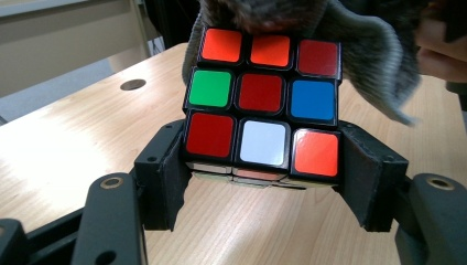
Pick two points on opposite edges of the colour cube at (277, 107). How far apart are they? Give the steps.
Physical span: about 5.8 cm
Edge pixels: (183, 103), (337, 111)
Apparent span = sqrt((337 - 183)^2 + (111 - 103)^2) = 154 px
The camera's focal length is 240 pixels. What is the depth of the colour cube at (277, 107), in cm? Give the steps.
Depth = focal length * physical span / apparent span = 240 * 5.8 / 154 = 9.0 cm
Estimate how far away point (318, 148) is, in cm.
8.7
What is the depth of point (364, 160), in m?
0.074
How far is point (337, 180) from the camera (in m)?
0.084
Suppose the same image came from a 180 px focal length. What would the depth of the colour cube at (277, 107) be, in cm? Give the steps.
Depth = focal length * physical span / apparent span = 180 * 5.8 / 154 = 6.8 cm
